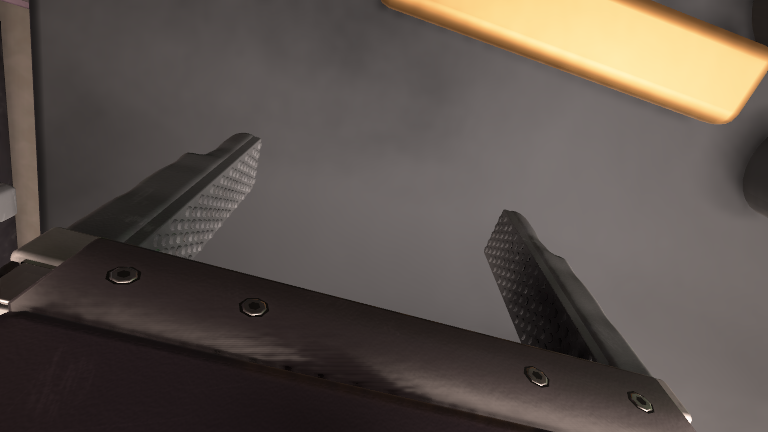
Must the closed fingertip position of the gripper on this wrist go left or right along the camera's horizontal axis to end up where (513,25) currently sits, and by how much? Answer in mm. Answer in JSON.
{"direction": "right", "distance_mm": 76}

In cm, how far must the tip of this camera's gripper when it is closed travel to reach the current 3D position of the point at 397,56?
12.8

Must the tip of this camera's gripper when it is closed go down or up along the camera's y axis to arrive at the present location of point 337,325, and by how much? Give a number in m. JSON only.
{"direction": "down", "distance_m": 0.027}

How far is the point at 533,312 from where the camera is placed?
0.14 meters

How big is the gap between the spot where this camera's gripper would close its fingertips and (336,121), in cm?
12.0

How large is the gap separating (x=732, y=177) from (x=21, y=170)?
4.924 feet

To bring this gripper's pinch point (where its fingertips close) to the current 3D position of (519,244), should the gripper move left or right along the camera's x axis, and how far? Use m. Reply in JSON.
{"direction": "right", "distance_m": 0.055}

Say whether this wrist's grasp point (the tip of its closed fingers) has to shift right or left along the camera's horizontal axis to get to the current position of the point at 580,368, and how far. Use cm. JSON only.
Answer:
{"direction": "right", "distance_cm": 4.0}

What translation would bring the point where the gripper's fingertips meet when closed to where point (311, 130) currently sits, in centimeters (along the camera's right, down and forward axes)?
(-4.9, -5.2, 10.3)

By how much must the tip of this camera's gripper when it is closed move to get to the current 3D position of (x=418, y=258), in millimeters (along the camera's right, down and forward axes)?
(30, 42, 145)

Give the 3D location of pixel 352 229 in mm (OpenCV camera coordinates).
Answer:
(-25, 11, 321)

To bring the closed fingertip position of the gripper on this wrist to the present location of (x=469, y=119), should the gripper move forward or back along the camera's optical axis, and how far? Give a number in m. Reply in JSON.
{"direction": "forward", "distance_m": 0.099}

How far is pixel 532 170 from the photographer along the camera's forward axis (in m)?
0.30

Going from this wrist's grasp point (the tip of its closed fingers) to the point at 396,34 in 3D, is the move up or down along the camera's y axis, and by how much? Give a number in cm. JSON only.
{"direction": "up", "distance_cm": 10.8}

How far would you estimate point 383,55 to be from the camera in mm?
268

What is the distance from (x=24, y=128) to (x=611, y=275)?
4.529 ft

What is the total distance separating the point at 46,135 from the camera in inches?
11.48

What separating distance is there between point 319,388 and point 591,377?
5.3cm

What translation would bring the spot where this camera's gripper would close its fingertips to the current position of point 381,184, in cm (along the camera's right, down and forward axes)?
(0.0, -1.5, 11.9)

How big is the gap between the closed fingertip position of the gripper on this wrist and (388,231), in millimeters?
137
